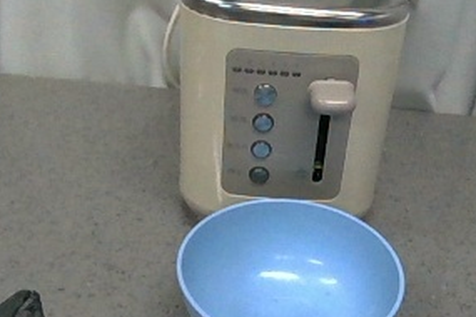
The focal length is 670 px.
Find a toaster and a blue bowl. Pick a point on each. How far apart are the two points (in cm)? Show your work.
Toaster: at (294, 7), depth: about 41.3 cm
Blue bowl: at (291, 282), depth: about 46.0 cm
Difference in the image plane: about 17.7 cm
Depth difference = 46.0 - 41.3 = 4.7 cm
Distance = sqrt(difference in the image plane^2 + depth difference^2) = sqrt(17.7^2 + 4.7^2) = 18.3 cm
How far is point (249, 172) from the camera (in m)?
0.472
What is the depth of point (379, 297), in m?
0.414
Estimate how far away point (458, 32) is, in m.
0.661
